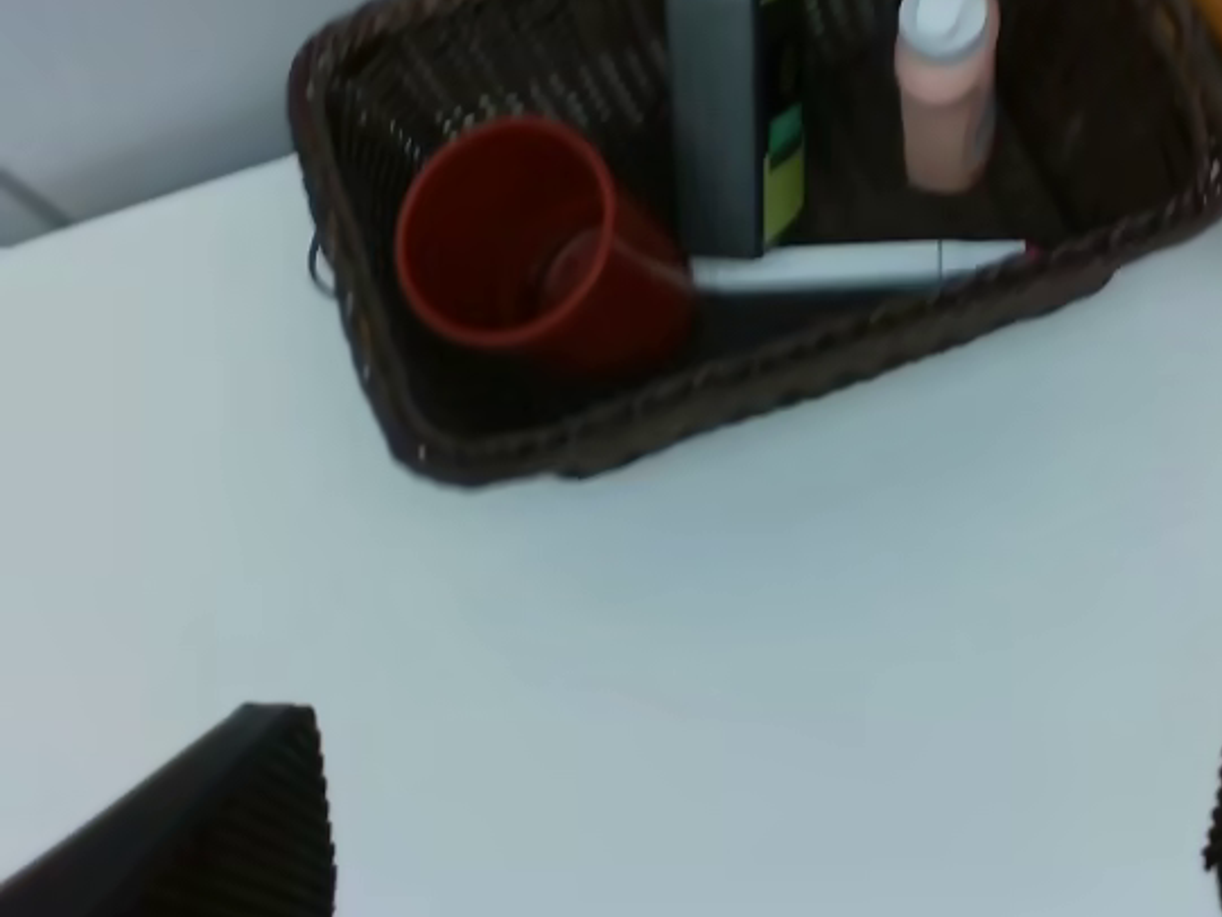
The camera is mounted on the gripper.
to get centred horizontally in the frame, the marker at <859, 265> needs to go left.
If the robot picked up the red cup at <531, 260>, it would carry it to the marker at <859, 265> by moving it to the right in the frame.
